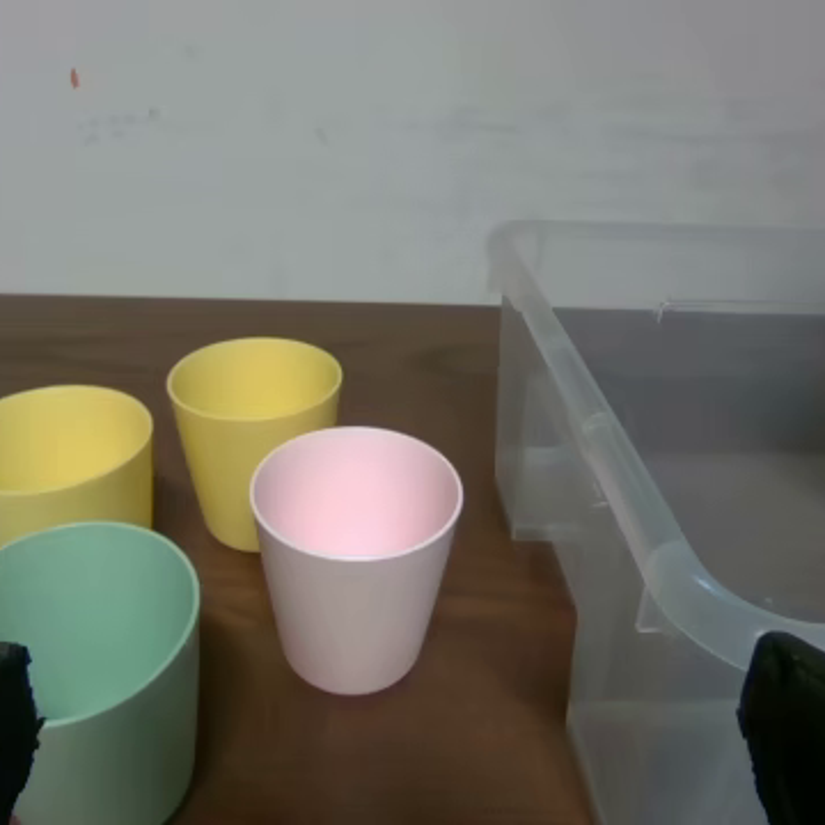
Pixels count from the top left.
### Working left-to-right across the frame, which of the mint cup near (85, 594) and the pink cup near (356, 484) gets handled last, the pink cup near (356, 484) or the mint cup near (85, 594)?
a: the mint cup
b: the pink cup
b

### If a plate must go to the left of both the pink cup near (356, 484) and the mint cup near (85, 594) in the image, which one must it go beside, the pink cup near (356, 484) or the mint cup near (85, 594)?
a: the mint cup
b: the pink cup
a

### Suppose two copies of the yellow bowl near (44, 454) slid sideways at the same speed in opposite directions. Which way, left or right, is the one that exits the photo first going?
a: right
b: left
b

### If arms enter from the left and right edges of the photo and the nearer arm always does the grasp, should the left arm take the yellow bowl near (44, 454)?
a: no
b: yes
b

